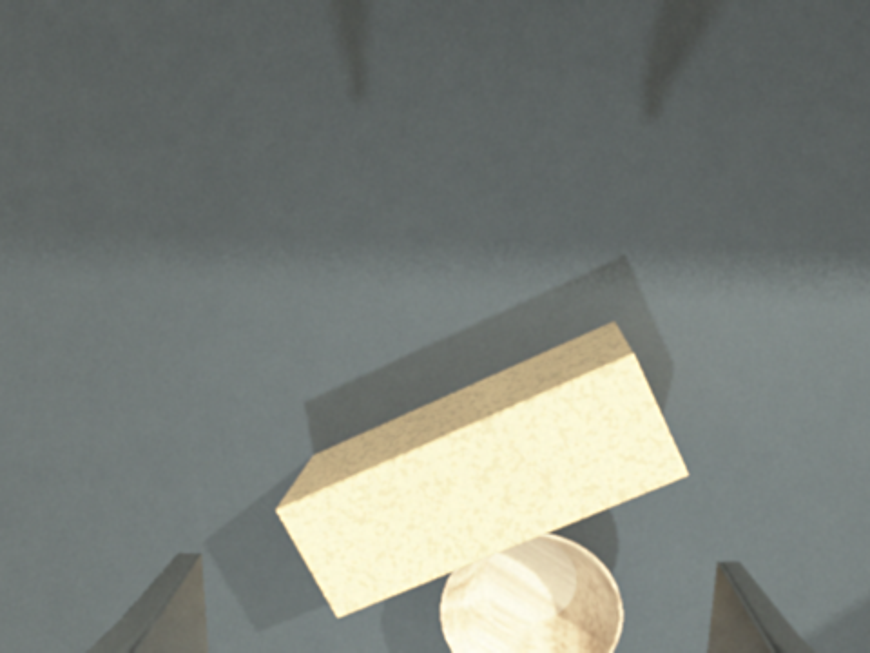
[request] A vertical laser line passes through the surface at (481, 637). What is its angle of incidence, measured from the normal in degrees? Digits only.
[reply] 59
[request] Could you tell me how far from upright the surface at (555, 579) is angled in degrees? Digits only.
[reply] 90
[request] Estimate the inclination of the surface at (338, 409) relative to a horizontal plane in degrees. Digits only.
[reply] 0
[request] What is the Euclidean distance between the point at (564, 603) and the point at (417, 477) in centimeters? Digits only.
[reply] 12
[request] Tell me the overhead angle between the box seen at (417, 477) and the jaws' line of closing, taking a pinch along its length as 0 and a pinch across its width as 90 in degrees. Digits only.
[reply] 27
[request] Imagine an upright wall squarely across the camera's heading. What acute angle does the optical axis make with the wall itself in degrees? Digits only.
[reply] 14
